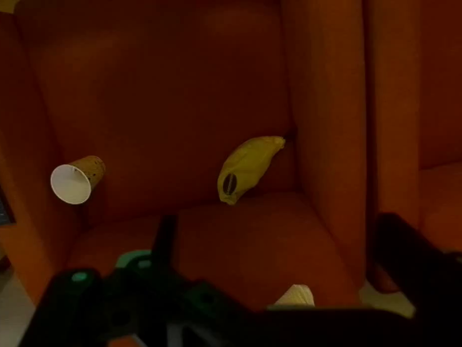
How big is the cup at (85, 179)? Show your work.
Physical span ~ 11.3 cm
Opposite edges: (53, 190), (104, 173)
Span in the image = sqrt((104 - 53)**2 + (190 - 173)**2) = 54 px
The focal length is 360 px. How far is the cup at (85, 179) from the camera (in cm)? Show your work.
Distance = focal length * physical span / span in the image = 360 * 11.3 / 54 = 75.3 cm
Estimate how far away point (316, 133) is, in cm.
69.6
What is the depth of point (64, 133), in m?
0.839
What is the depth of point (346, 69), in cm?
61.0
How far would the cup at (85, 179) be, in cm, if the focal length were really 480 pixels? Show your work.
Distance = focal length * physical span / span in the image = 480 * 11.3 / 54 = 100.4 cm
